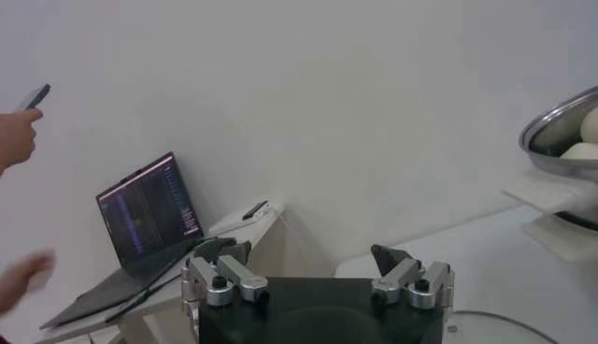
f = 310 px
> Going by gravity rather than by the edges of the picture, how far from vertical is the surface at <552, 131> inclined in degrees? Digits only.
4
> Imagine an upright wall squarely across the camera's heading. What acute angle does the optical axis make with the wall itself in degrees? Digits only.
82
